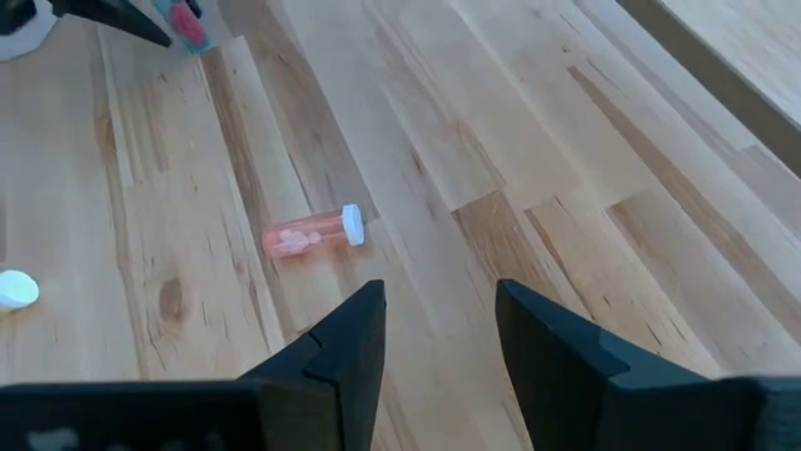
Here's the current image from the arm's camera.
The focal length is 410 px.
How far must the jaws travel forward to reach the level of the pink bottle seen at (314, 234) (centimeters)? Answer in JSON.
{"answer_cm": 16.3}
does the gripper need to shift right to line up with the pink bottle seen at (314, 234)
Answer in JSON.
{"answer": false}
